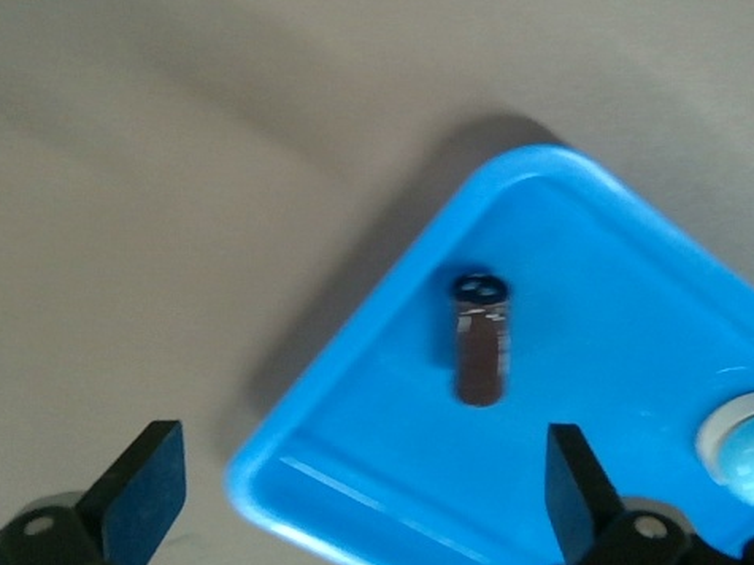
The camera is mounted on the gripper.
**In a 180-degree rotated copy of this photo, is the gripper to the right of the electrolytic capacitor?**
yes

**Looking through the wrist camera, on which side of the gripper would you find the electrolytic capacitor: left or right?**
right

